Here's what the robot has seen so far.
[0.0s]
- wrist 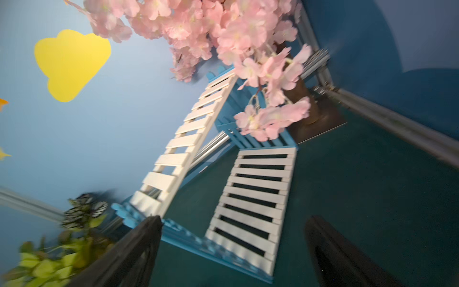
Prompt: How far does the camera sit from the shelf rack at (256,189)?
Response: Roughly 45.8 centimeters.

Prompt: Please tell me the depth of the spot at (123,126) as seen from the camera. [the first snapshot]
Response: Roughly 58.7 centimeters.

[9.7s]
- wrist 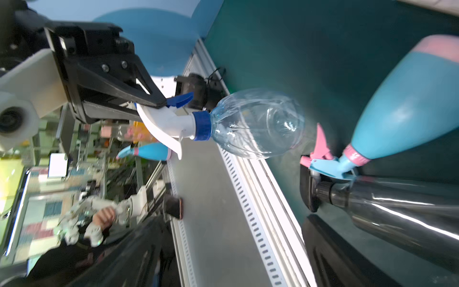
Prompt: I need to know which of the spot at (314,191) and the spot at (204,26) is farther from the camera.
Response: The spot at (204,26).

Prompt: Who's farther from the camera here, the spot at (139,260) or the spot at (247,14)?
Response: The spot at (247,14).

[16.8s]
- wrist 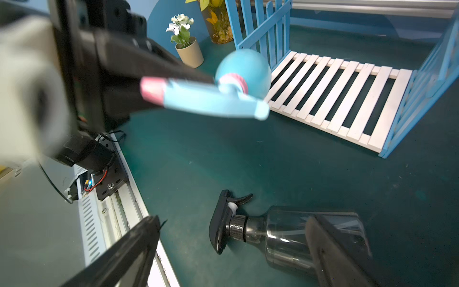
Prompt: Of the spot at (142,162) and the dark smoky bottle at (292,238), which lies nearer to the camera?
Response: The dark smoky bottle at (292,238).

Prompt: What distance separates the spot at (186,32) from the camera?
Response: Roughly 56.7 centimeters.

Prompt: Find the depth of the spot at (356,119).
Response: Roughly 31.6 centimeters.

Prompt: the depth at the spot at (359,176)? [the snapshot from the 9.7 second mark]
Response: Roughly 23.5 centimeters.

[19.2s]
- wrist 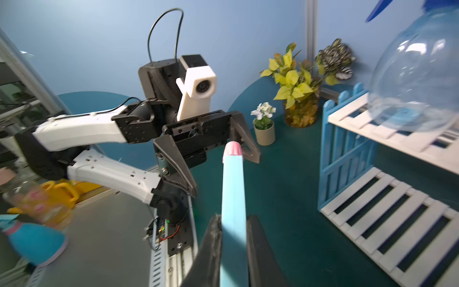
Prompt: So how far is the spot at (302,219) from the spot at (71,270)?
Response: Roughly 68.5 centimeters.

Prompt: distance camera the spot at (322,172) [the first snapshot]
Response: Roughly 37.2 centimeters.

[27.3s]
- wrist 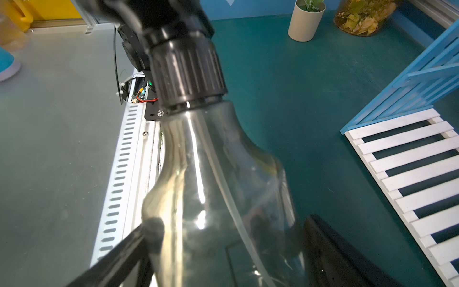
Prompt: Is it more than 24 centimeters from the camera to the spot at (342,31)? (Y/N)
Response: Y.

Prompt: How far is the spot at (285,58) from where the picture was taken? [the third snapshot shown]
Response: Roughly 48.3 centimeters.

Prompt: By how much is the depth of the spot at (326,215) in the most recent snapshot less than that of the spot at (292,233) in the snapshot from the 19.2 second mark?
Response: 14.0 centimeters.

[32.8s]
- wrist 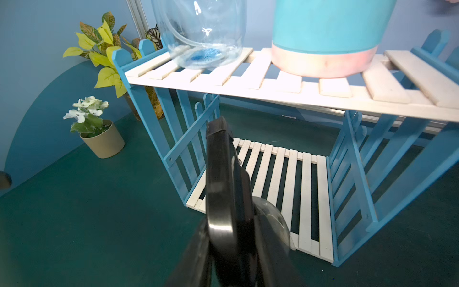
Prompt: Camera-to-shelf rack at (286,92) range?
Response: Roughly 12.4 centimeters.

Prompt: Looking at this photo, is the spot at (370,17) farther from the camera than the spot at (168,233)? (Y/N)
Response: N.

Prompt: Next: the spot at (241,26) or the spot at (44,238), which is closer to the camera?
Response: The spot at (241,26).

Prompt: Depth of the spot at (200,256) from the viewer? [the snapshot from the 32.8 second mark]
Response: Roughly 6.0 centimeters.

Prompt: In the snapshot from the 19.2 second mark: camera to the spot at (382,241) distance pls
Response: Roughly 34.2 centimeters.

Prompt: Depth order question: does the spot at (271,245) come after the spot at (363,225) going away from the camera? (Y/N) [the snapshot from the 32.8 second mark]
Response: N.

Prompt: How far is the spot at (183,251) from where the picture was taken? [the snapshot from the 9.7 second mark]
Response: Roughly 63.4 centimeters.

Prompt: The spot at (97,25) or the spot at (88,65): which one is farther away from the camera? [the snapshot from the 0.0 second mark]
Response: The spot at (88,65).

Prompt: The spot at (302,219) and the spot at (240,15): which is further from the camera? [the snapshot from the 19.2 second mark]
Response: The spot at (240,15).

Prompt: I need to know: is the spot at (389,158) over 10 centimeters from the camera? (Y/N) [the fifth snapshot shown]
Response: Y.

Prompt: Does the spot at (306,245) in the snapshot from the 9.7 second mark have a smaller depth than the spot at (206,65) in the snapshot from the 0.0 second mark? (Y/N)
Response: Y.

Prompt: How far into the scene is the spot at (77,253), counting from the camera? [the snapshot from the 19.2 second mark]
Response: Roughly 51.3 centimeters.

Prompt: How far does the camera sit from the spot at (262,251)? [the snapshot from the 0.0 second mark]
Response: Roughly 34.6 centimeters.

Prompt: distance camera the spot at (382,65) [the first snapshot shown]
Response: Roughly 31.1 centimeters.

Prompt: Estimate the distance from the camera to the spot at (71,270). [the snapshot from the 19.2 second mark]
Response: Roughly 47.7 centimeters.

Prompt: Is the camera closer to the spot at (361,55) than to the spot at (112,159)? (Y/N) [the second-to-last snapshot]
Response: N.

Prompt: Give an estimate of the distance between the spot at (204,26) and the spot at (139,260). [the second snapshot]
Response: Roughly 70.7 centimeters.

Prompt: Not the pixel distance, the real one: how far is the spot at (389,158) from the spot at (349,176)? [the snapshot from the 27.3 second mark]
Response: Roughly 8.4 centimeters.

